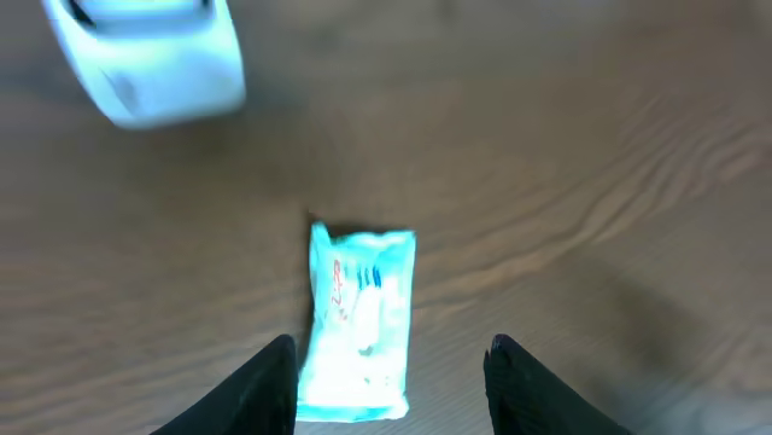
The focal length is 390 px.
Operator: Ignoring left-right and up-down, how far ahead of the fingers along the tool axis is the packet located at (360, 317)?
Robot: That'd be 5.1 in.
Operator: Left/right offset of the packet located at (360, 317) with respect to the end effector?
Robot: About 0.7 in to the left.
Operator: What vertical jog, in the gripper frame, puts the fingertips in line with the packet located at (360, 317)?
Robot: Shift 3.8 in down.
